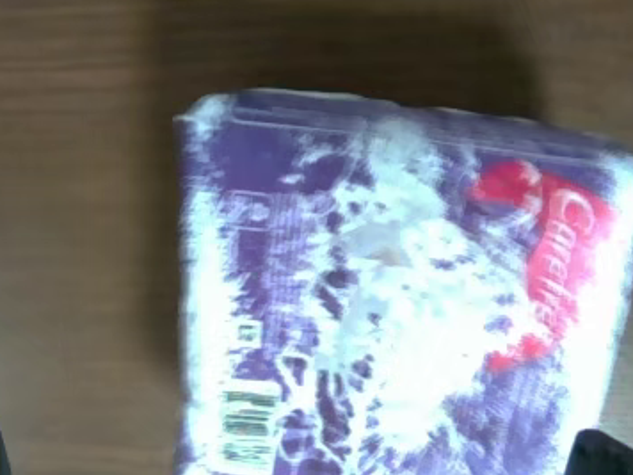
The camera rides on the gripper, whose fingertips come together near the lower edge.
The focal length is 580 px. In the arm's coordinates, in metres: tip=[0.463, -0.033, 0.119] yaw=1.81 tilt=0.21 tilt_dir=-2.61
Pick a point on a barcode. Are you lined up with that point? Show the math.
Barcode: at (248, 449)
Going straight down, the gripper lands at: (296, 327)
Error right in the image ~ -0.014 m
Error up in the image ~ -0.037 m
Image right, in the arm's axes = (cos(yaw), sin(yaw)) = (cos(1.81), sin(1.81)) = (-0.237, 0.972)
Image up, in the arm's axes = (-sin(yaw), cos(yaw)) = (-0.972, -0.237)
Move = error right * image right + error up * image up = -0.014 * (-0.237, 0.972) + (-0.037) * (-0.972, -0.237) = (0.039, -0.005) m
Goal = tip + move = (0.463, -0.033) + (0.039, -0.005) = (0.502, -0.038) m
Distance to move = sqrt(0.039**2 + (-0.005)**2) = 0.039 m
Lined up (within 0.02 m)? 0.039 >= 0.02, so no
